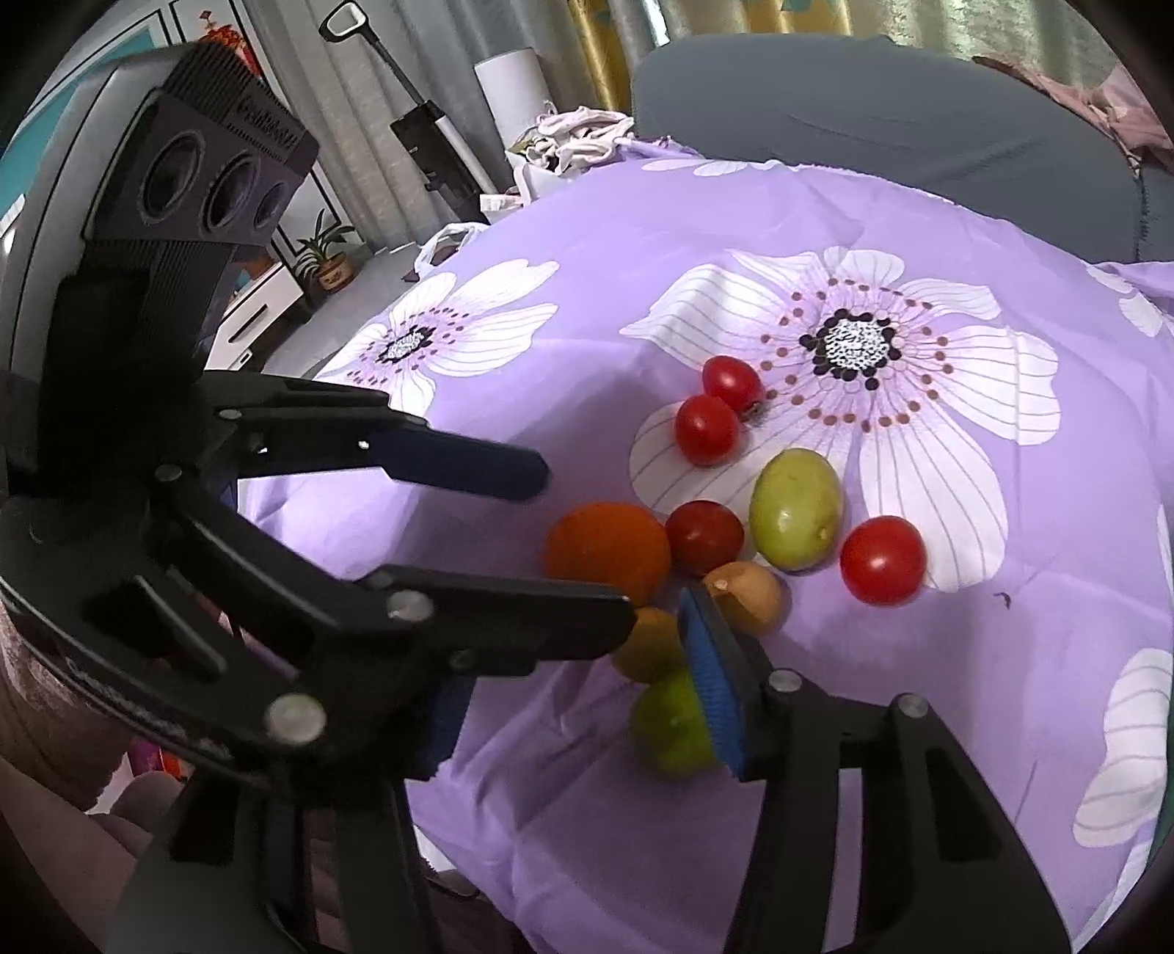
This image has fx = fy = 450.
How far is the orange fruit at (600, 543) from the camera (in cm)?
14.9
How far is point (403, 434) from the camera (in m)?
0.13
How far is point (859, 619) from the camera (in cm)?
13.0
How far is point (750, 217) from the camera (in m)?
0.32
